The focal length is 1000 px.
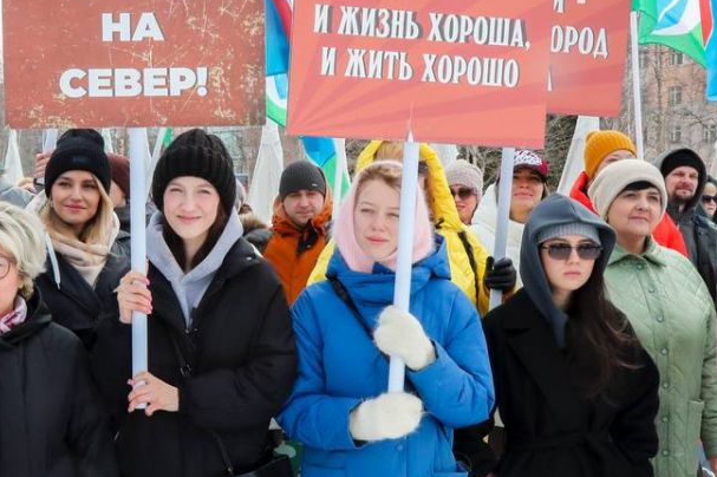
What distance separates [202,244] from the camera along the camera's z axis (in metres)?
3.24

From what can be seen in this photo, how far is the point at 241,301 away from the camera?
313 cm

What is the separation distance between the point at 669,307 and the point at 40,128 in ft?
7.72

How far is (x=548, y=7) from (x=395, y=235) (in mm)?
884

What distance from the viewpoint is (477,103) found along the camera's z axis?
3.32 meters

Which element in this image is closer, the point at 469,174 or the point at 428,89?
the point at 428,89

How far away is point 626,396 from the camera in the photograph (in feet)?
11.3

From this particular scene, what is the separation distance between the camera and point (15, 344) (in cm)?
289

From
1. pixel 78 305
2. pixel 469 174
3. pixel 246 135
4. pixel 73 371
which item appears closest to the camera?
pixel 73 371

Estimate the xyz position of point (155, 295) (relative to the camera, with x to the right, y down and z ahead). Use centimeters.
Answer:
(-64, 18, 311)

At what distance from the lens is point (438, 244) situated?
3.45 meters

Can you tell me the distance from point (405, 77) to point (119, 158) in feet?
7.79

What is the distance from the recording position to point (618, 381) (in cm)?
341

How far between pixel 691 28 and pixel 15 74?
5633 mm

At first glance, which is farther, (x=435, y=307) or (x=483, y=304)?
(x=483, y=304)

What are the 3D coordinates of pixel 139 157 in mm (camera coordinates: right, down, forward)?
(-690, -256, 3107)

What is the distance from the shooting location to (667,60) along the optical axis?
125 ft

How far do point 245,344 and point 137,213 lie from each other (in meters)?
0.53

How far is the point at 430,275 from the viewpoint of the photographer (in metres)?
3.31

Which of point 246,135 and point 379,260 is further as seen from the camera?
point 246,135

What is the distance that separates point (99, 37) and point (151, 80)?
21 centimetres

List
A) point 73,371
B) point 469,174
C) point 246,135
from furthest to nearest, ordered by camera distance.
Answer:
1. point 246,135
2. point 469,174
3. point 73,371

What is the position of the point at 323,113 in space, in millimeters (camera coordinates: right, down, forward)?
(-114, -394, 3173)
